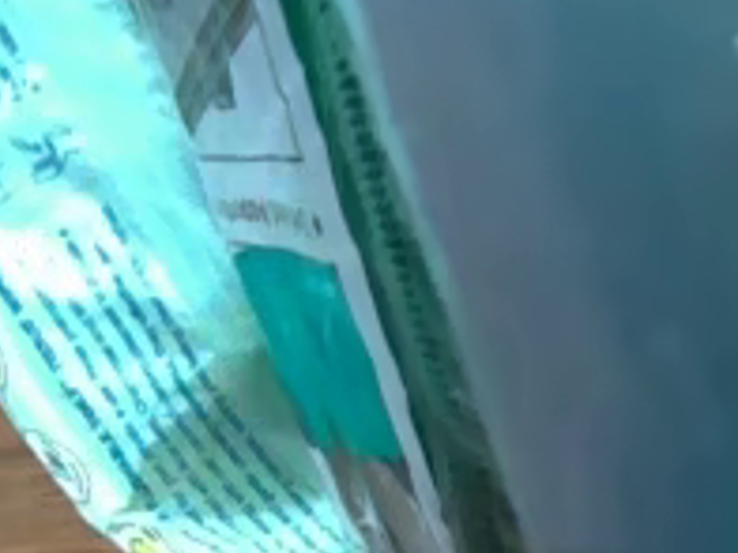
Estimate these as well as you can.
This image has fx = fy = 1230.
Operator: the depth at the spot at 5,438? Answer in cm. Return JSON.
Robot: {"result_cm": 21.1}
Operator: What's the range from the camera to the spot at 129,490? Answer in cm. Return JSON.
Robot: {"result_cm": 16.0}
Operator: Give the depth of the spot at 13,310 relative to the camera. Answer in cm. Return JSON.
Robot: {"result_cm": 15.3}
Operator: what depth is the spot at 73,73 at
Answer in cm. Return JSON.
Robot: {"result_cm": 14.6}
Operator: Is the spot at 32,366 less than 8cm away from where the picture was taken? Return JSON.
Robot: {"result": false}
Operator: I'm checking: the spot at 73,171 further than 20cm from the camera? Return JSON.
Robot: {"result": false}
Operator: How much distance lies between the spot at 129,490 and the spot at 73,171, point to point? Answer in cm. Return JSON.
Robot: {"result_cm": 4.1}
